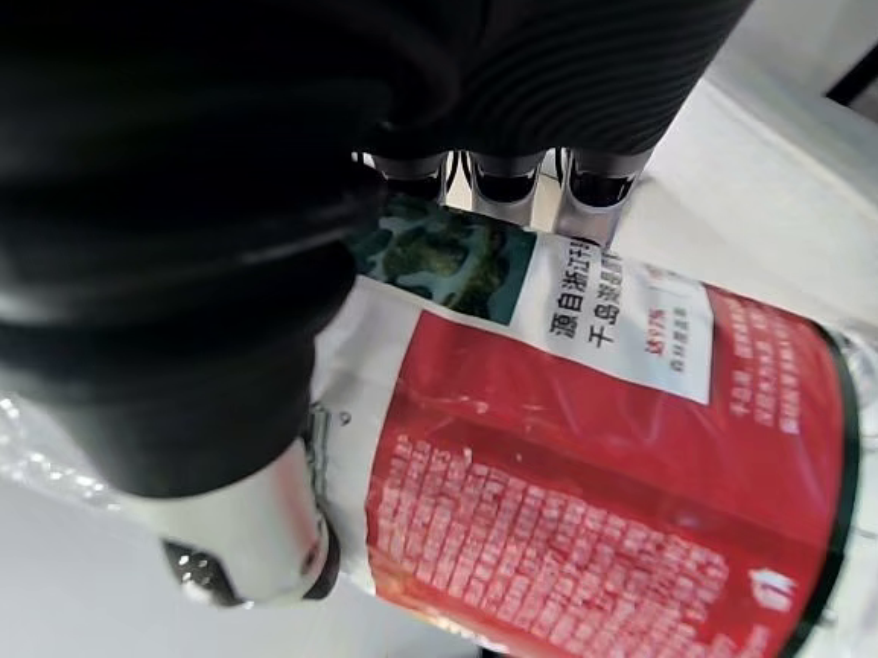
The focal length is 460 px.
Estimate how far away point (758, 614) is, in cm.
8.2
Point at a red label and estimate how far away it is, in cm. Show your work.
Pixel: (568, 509)
Edge pixels: (373, 473), (840, 473)
Size in pixels = 840 − 373 = 467 px
Physical size ≈ 8.8 cm
Distance = focal length × physical size ÷ size in pixels = 460 × 8.8 ÷ 467 = 8.7 cm
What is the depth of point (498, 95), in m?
0.069
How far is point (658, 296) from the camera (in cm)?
9.7
